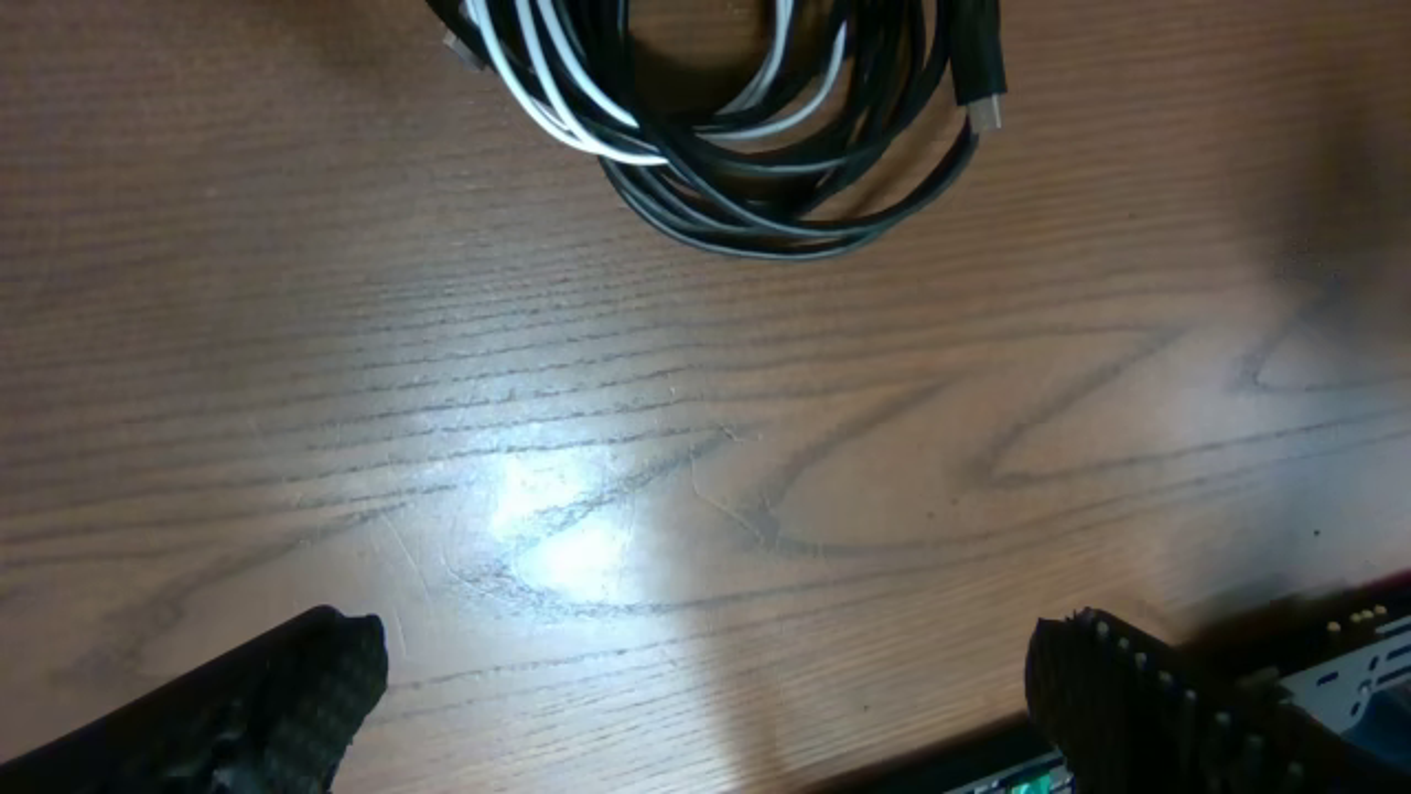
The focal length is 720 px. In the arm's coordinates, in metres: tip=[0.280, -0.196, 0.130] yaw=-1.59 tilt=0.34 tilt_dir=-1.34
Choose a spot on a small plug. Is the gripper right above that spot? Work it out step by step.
Small plug: pixel (966, 51)
Spot straight below the gripper: (559, 347)
Offset right in the picture: about 0.095 m
Offset up in the picture: about 0.082 m
Picture right, in the arm's axes = (cos(yaw), sin(yaw)) = (cos(-1.59), sin(-1.59)) = (-0.019, -1.000)
Picture up, in the arm's axes = (-sin(yaw), cos(yaw)) = (1.000, -0.019)
Move = offset right * picture right + offset up * picture up = 0.095 * (-0.019, -1.000) + 0.082 * (1.000, -0.019) = (0.080, -0.097) m
Target = tip + move = (0.280, -0.196) + (0.080, -0.097) = (0.360, -0.293) m
Length of the move = sqrt(0.080^2 + (-0.097)^2) = 0.126 m
Lined up (within 0.02 m)? 0.126 >= 0.02, so no
